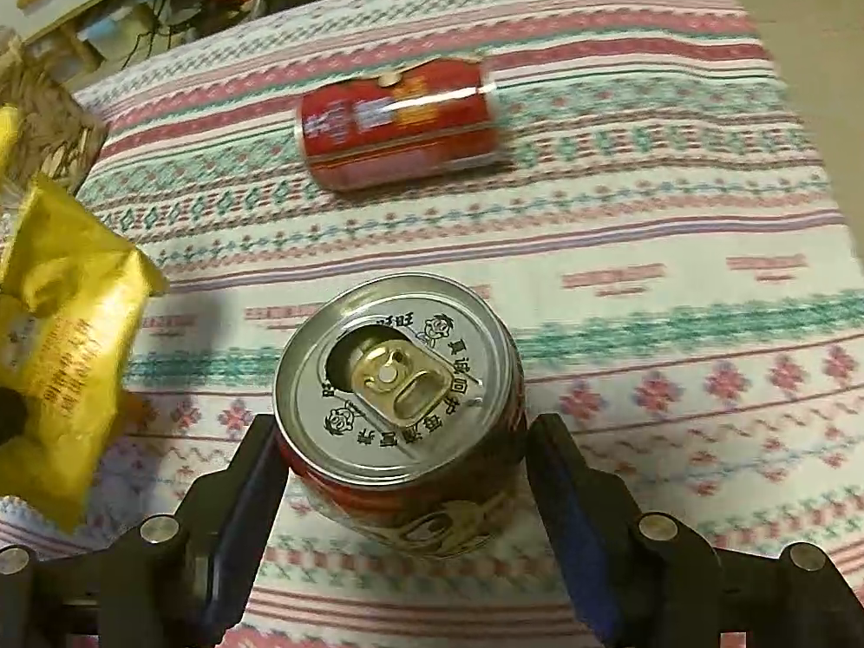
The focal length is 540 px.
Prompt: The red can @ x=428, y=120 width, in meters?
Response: 0.05 meters

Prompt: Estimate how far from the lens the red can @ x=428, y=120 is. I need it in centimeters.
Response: 20 centimeters

